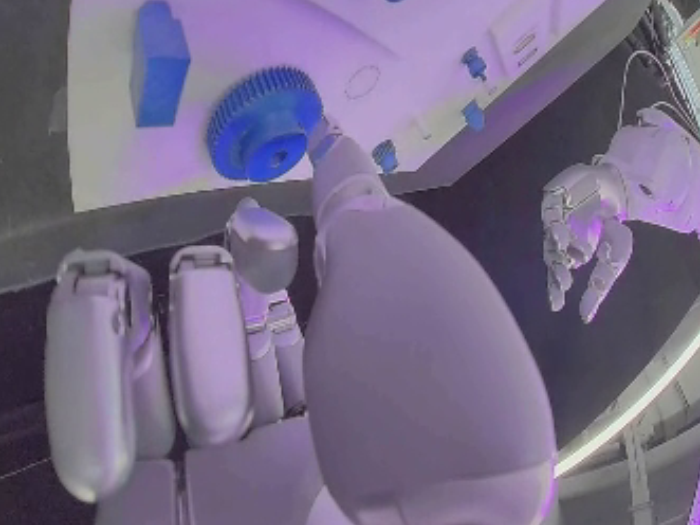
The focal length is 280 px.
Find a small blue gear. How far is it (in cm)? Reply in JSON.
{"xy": [259, 128], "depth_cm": 12.1}
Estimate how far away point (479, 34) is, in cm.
17.5
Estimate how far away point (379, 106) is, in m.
0.20
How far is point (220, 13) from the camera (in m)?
0.08
